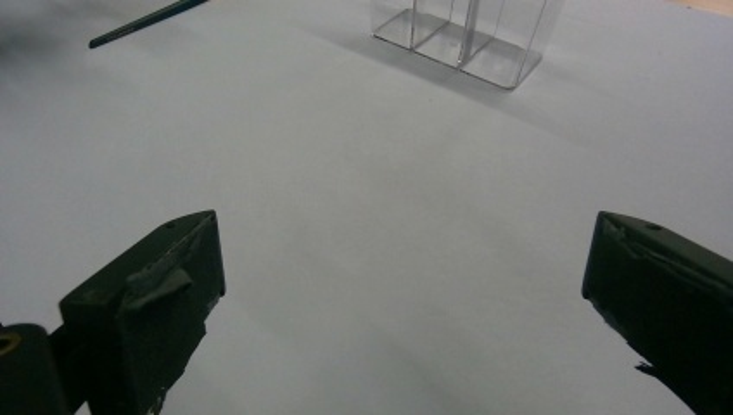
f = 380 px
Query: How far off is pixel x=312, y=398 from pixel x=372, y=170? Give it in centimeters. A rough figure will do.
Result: approx 12 centimeters
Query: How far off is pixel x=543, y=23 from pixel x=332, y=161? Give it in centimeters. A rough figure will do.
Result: approx 16 centimeters
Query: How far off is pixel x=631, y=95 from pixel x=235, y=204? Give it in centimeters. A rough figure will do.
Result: approx 27 centimeters
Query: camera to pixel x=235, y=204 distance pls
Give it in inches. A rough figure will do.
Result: It's roughly 8 inches from the lens.
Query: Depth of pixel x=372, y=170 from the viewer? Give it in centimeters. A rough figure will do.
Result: Around 22 centimeters.
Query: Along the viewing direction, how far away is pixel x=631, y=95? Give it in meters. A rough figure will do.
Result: Estimated at 0.26 meters.
